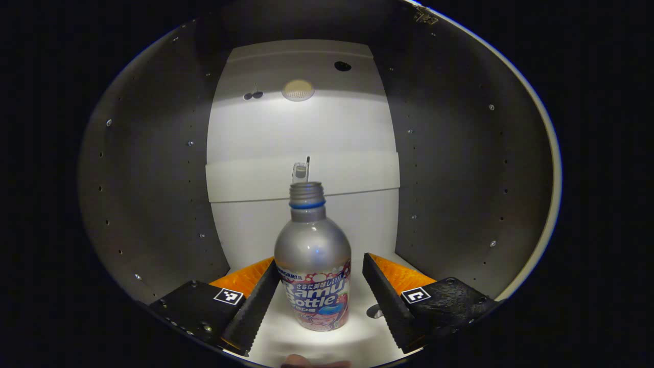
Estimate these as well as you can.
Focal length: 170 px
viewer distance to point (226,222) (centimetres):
21.2
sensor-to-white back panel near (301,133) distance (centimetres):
23.1
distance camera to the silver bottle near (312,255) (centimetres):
10.1
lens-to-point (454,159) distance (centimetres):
14.4
